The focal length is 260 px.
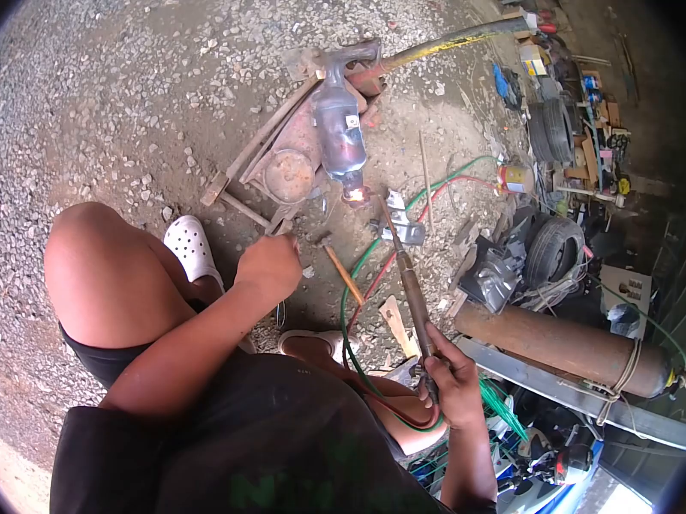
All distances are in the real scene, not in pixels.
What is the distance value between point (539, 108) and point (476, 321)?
2003 millimetres

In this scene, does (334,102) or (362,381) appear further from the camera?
(362,381)

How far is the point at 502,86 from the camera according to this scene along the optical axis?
1421mm

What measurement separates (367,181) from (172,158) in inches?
24.26

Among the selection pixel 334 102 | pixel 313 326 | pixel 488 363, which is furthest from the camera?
pixel 488 363

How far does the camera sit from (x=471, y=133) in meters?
1.219

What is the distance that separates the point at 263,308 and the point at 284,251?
8.4 centimetres

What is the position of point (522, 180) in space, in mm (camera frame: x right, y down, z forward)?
(1091, -465, 1274)

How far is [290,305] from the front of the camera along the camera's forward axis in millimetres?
785

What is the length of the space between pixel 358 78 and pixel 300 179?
1.195 ft

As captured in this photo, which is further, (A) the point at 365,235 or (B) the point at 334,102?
(A) the point at 365,235

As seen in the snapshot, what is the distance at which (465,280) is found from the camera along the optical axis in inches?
45.69

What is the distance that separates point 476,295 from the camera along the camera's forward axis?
3.692ft

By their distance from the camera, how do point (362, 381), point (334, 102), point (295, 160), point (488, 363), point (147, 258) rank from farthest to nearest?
1. point (488, 363)
2. point (362, 381)
3. point (295, 160)
4. point (334, 102)
5. point (147, 258)

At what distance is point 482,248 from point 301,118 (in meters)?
1.085

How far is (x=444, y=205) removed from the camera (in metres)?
1.136

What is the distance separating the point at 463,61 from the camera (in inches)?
45.65

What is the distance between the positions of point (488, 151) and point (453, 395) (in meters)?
1.520

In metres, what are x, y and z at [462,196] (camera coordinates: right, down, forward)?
(0.605, -0.304, 1.212)

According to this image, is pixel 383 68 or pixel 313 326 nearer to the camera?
pixel 383 68

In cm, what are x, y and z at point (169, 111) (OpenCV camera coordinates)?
(-44.8, -38.4, 49.9)

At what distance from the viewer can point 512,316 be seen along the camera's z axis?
40.11 inches

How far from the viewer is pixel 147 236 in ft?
0.887
